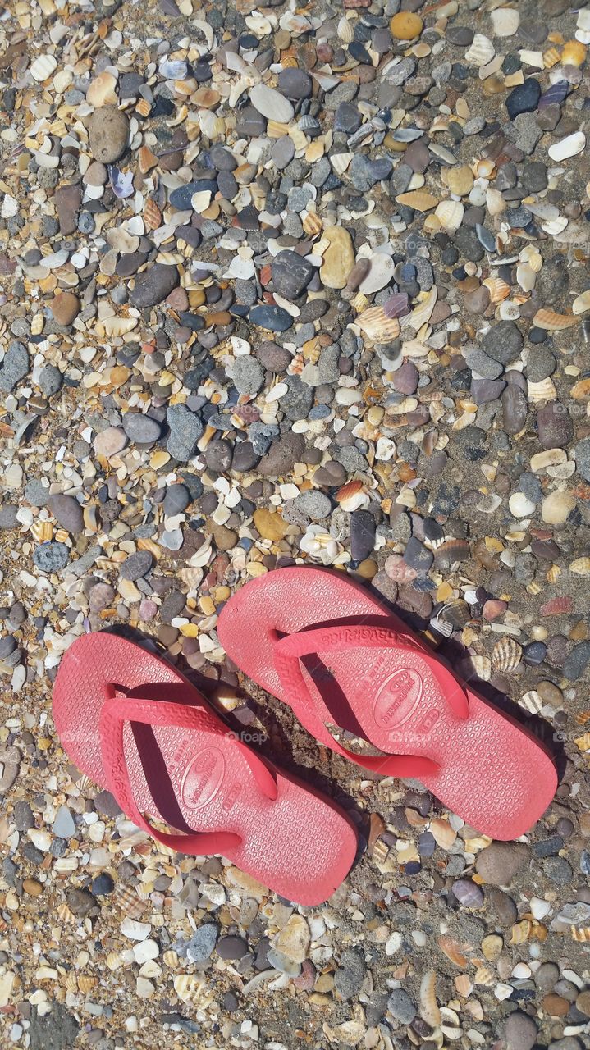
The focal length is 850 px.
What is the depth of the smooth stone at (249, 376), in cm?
58.7
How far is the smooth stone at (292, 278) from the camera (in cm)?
58.3
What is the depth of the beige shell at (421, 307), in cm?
57.4
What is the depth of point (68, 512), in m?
0.603
